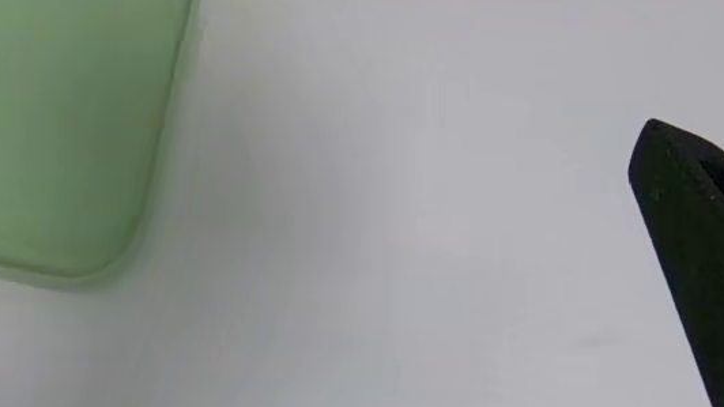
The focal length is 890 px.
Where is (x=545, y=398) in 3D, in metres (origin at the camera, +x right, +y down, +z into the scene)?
(0.075, 0.082, 0.391)

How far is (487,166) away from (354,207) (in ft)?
0.205

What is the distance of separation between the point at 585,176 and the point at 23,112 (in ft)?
0.854

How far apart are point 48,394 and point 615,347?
24.6cm

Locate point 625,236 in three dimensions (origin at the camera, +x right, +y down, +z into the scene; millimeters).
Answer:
(112, 14, 409)

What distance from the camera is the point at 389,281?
0.398m

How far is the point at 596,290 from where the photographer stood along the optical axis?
0.403 meters

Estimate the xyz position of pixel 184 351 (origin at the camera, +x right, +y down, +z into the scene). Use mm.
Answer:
(-79, 66, 385)

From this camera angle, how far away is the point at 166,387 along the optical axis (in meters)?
0.381

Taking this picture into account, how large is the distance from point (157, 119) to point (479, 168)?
149 millimetres

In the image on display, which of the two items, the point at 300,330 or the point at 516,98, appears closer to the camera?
the point at 300,330

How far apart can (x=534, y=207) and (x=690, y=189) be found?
0.983 ft

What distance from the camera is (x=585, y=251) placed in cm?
40.6

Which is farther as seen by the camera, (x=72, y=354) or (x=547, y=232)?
(x=547, y=232)

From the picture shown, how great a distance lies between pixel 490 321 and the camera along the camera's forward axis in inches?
15.62

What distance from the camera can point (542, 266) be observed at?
1.324 ft

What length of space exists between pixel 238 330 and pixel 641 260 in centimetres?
17.7

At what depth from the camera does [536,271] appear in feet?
1.322

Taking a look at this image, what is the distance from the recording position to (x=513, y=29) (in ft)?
1.403

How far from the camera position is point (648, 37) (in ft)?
1.412
